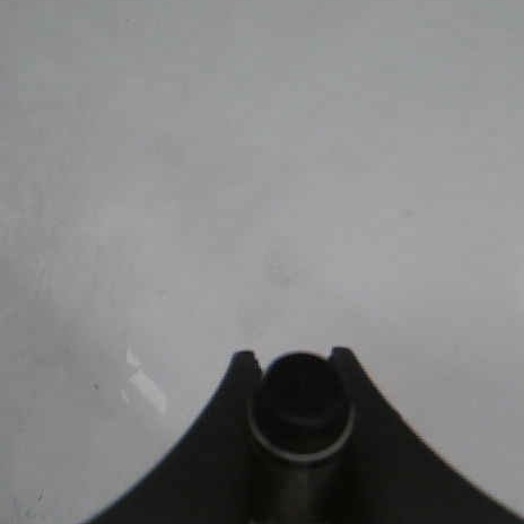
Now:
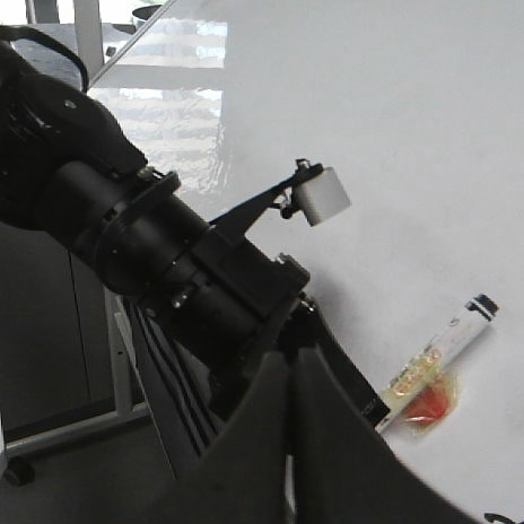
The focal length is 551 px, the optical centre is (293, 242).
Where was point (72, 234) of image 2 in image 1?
moved
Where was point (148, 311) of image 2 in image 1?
moved
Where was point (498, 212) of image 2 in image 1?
[234, 74]
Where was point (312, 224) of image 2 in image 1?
moved
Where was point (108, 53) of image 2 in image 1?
out of view
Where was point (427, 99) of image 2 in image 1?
out of view
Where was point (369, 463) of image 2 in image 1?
on the gripper
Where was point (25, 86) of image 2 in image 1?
moved
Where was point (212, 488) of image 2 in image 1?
on the gripper
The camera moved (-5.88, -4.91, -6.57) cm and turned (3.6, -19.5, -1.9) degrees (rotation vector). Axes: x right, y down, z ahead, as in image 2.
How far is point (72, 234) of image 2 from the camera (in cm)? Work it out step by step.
Match in image 1: it moved, so can't triangulate
Estimated depth ~ 25.5 cm
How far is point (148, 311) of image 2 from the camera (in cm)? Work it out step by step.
Match in image 1: it moved, so can't triangulate
Estimated depth ~ 26.5 cm
